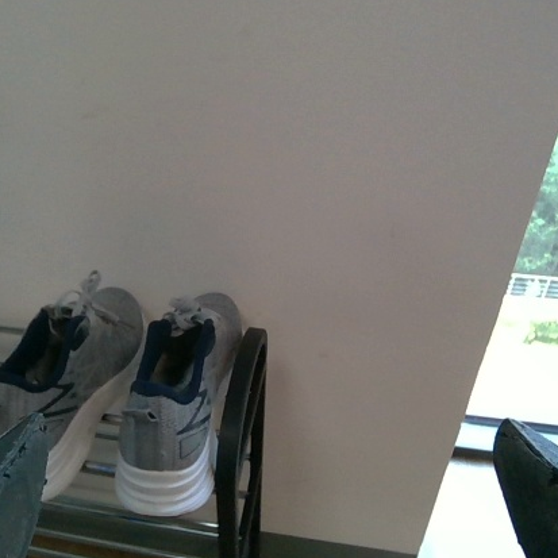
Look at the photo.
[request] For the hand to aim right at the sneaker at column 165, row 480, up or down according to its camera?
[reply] Down
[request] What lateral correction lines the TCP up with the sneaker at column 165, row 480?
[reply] Left: 5.9 centimeters
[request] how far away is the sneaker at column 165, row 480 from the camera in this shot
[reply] 44.2 centimeters
